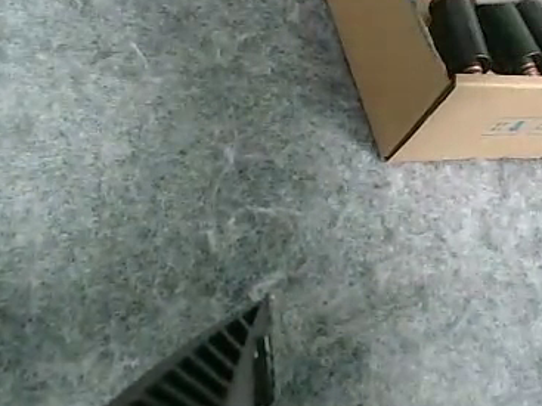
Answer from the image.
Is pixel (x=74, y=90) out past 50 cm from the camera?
No
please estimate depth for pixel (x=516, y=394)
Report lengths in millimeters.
221 mm
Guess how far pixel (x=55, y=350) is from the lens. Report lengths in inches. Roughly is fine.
7 in
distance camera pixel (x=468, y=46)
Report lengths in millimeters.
279 mm
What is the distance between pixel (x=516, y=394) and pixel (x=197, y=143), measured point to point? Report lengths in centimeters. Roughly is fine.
14 cm
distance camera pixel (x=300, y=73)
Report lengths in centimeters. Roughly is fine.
26 cm
